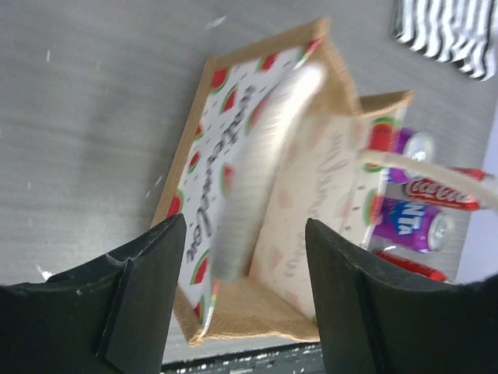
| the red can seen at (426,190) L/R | right |
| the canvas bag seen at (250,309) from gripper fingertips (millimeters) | 132 |
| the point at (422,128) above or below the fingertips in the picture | above |
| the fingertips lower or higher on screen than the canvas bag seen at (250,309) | higher |
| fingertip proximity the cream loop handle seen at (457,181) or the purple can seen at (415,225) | cream loop handle |
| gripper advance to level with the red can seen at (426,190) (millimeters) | 226 |
